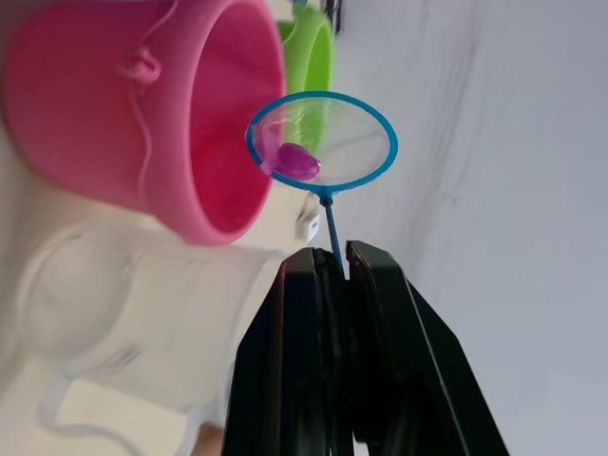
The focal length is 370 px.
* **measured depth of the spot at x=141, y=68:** 11.6 cm
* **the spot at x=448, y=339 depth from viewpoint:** 6.2 cm
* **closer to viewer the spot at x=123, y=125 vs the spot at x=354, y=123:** the spot at x=123, y=125
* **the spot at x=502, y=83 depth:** 61.2 cm
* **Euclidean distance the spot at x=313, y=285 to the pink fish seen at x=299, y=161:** 10.1 cm
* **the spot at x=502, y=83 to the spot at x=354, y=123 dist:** 55.4 cm
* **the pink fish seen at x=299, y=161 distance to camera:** 16.1 cm
